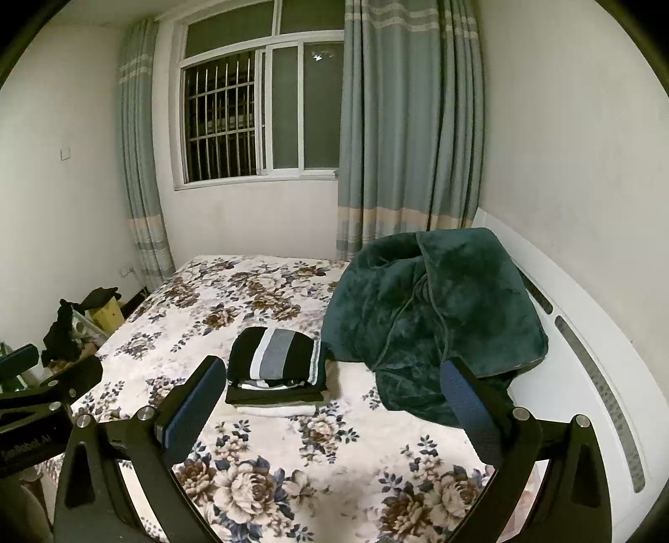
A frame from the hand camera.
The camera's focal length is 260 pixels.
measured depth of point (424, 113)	116.1 cm
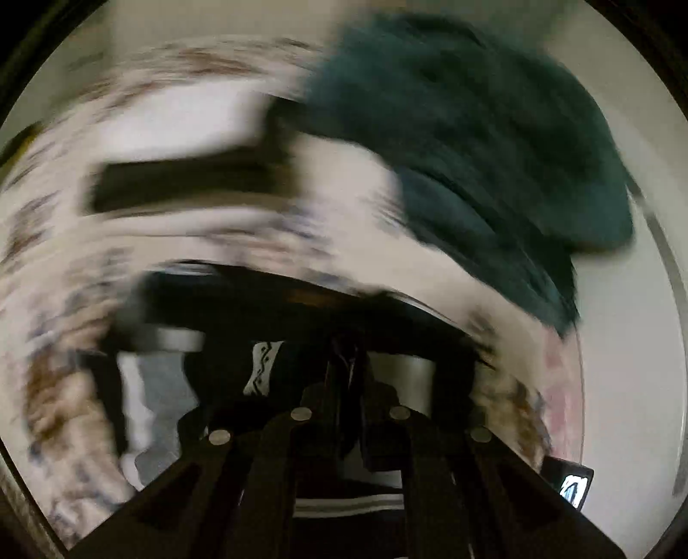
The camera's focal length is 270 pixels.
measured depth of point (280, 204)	32.2 cm
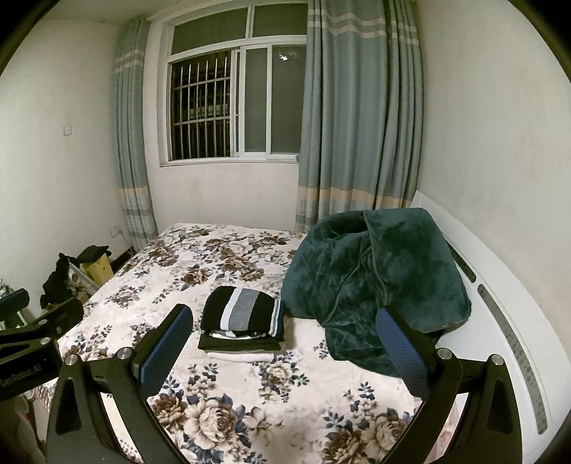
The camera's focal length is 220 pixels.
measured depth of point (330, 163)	145.4 cm
